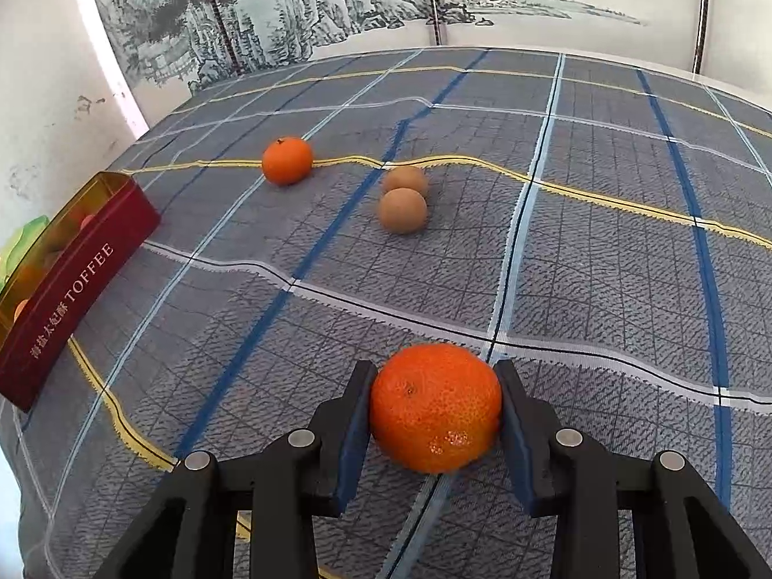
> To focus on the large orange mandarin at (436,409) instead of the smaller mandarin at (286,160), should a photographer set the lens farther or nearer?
nearer
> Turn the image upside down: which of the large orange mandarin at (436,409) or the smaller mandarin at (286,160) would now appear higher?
the large orange mandarin
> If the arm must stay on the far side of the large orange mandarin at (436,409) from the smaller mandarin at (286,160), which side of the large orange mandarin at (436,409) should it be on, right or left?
right
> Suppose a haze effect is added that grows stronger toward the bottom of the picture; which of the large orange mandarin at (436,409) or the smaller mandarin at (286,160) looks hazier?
the large orange mandarin
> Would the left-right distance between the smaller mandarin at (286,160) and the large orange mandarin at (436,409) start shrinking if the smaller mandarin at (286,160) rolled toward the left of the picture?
no
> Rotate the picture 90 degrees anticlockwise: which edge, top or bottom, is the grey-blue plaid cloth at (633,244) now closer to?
top
